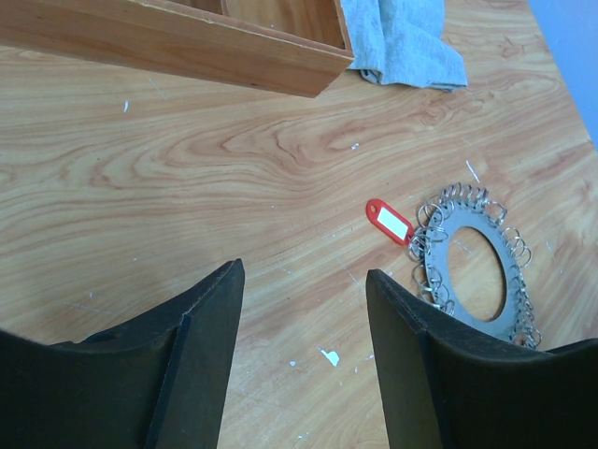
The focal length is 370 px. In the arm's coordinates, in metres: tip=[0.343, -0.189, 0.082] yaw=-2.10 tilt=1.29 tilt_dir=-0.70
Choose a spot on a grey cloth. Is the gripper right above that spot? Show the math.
Grey cloth: at (397, 44)
Going straight down, the gripper lands at: (239, 298)
Offset right in the image ≈ 0.114 m
Offset up in the image ≈ 0.231 m
Image right, in the arm's axes = (cos(yaw), sin(yaw)) = (cos(-2.10), sin(-2.10)) = (-0.505, -0.863)
Image up, in the arm's axes = (-sin(yaw), cos(yaw)) = (0.863, -0.505)
Move = offset right × image right + offset up × image up = 0.114 × (-0.505, -0.863) + 0.231 × (0.863, -0.505) = (0.142, -0.215) m
New position = tip + move = (0.343, -0.189) + (0.142, -0.215) = (0.485, -0.404) m
Length of the move = √(0.142² + (-0.215)²) = 0.258 m
Lined up (within 0.02 m)? 0.258 ≥ 0.02, so no
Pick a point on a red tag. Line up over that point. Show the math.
Red tag: at (380, 214)
Going straight down, the gripper lands at: (239, 298)
Offset right in the image ≈ 0.108 m
Offset up in the image ≈ 0.077 m
Image right, in the arm's axes = (cos(yaw), sin(yaw)) = (cos(-2.10), sin(-2.10)) = (-0.505, -0.863)
Image up, in the arm's axes = (-sin(yaw), cos(yaw)) = (0.863, -0.505)
Move = offset right × image right + offset up × image up = 0.108 × (-0.505, -0.863) + 0.077 × (0.863, -0.505) = (0.012, -0.132) m
New position = tip + move = (0.343, -0.189) + (0.012, -0.132) = (0.355, -0.321) m
Length of the move = √(0.012² + (-0.132)²) = 0.133 m
Lined up already (within 0.02 m)? 0.133 ≥ 0.02, so no
